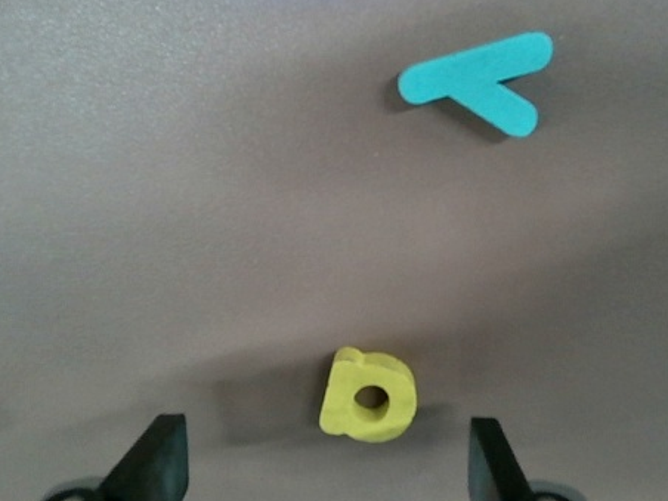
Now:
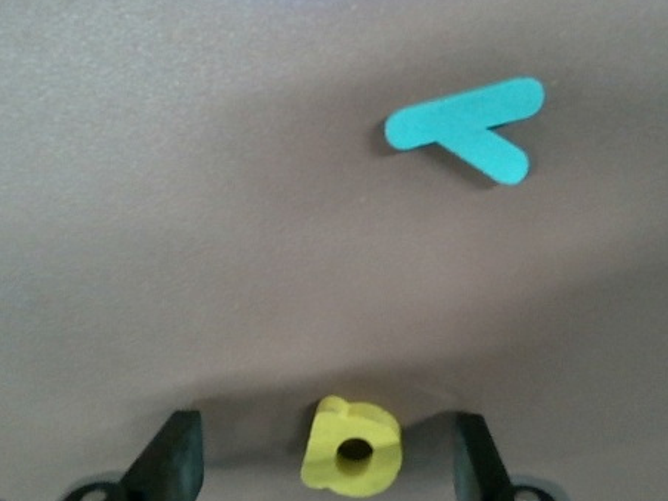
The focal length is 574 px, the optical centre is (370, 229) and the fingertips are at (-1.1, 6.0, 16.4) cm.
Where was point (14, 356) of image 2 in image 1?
[39, 314]
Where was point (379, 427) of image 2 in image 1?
[394, 375]
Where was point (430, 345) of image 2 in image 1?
[443, 298]
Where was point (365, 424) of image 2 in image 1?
[381, 372]
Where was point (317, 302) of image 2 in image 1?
[332, 255]
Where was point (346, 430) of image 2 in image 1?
[363, 378]
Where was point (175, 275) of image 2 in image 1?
[194, 232]
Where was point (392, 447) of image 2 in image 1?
[407, 393]
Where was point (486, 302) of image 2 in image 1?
[498, 255]
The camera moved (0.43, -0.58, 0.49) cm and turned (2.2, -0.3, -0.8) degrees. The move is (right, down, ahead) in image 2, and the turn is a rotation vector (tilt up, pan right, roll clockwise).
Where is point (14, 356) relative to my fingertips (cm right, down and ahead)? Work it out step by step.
Same point in image 1: (39, 314)
Lens distortion: small
With the camera's turn undone = (39, 314) rotated by (-2.2, 0.3, 0.8) degrees = (40, 332)
Parallax in x = 40 - 14 = 26 px
Pixels from centre = 40 - 370 = -330 px
Depth = (focal length × move right - pixels from centre × move ahead) / parallax = (574 × 0.43 - (-330) × 0.49) / 26 = (246.82 - (-161.7)) / 26 = 408.52 / 26 = 15.7 cm
Right of the camera ≈ -9.9 cm
Down from the camera ≈ 3.5 cm
From the fingertips = (right, down, depth) - fingertips = (-9.9, 3.5, 15.7) - (-1.1, 6.0, 16.4) = (-8.8, -2.5, -0.7) cm
If I closed now, would that point be between the fingertips? no
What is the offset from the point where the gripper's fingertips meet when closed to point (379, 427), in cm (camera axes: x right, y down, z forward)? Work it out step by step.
Same point in image 1: (394, 375)
Lens distortion: small
With the camera's turn undone = (394, 375) rotated by (-2.2, 0.3, 0.8) degrees = (395, 399)
Parallax in y = 399 - 427 = -28 px
Pixels from centre = 399 - 229 = 170 px
Depth = (focal length × move down - pixels from centre × move ahead) / parallax = (574 × (-0.58) - 170 × 0.49) / (-28) = (-332.92 - 83.3) / (-28) = -416.22 / (-28) = 14.9 cm
Right of the camera = (x - centre x) × depth / focal length = (379 - 370) × 14.9 / 574 = 0.2 cm
Down from the camera = (y - centre y) × depth / focal length = (427 - 229) × 14.9 / 574 = 5.1 cm
From the fingertips = (right, down, depth) - fingertips = (0.2, 5.1, 14.9) - (-1.1, 6.0, 16.4) = (1.3, -0.9, -1.5) cm
If I closed now, would that point be between the fingertips? yes
